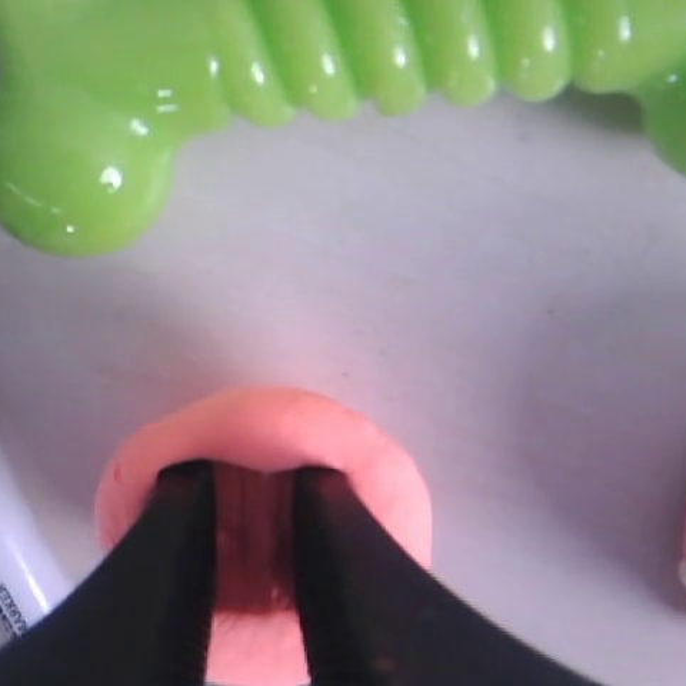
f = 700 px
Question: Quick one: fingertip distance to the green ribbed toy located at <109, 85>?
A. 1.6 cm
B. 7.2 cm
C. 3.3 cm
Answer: B. 7.2 cm

